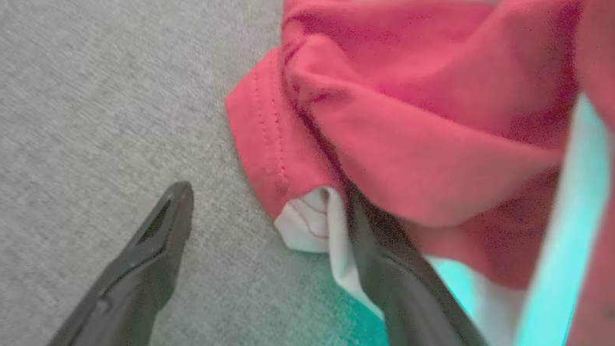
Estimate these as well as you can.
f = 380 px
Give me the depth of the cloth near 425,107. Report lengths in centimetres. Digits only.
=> 9.0
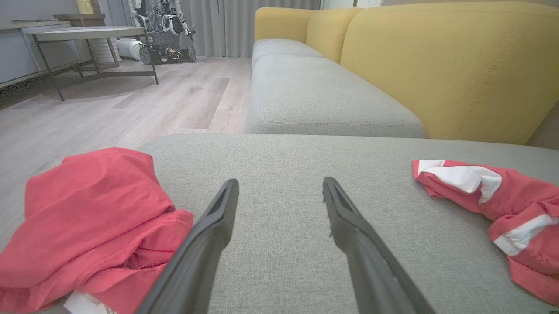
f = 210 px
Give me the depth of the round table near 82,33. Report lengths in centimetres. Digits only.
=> 137.0
